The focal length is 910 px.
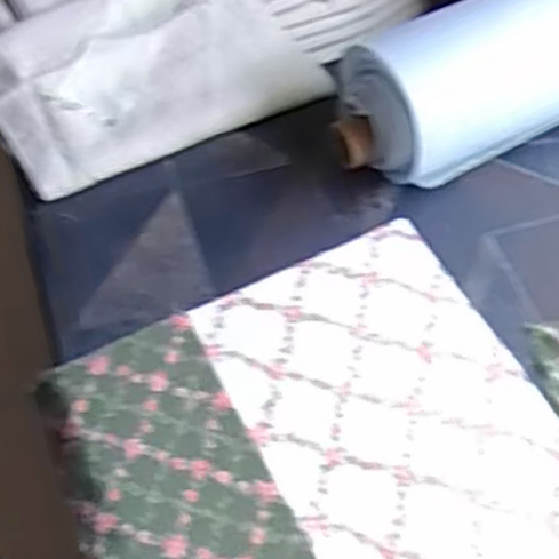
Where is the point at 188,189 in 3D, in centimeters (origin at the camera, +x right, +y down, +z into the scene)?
(-8.3, -8.3, 82.1)

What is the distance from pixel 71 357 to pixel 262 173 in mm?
244

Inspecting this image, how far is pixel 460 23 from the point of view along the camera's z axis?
2.746ft

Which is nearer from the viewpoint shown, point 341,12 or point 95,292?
point 95,292

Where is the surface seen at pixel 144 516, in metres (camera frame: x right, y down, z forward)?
(-0.095, 0.166, 0.655)

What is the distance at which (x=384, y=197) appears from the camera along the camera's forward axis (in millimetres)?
813

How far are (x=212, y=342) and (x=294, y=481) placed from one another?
130 millimetres

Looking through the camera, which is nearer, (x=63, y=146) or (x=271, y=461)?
(x=271, y=461)

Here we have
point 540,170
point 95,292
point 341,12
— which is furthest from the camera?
point 341,12

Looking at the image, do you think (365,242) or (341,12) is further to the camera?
(341,12)

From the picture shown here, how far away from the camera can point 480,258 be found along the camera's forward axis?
0.79 metres

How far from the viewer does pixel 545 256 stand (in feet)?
2.58

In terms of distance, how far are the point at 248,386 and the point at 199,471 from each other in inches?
2.97

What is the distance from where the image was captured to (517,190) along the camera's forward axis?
2.696ft

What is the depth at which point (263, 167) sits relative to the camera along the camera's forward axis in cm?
84.0

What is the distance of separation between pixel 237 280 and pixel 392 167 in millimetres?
175

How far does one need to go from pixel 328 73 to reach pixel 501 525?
1.500 feet

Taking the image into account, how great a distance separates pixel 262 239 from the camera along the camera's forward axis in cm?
78.8

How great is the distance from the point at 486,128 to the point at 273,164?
0.20m

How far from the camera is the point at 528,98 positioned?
849mm

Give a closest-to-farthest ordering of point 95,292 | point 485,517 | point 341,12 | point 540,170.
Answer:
point 485,517 < point 95,292 < point 540,170 < point 341,12

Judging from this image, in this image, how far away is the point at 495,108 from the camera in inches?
32.93

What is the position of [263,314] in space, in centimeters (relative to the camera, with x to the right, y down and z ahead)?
(-1.3, 2.8, 74.8)
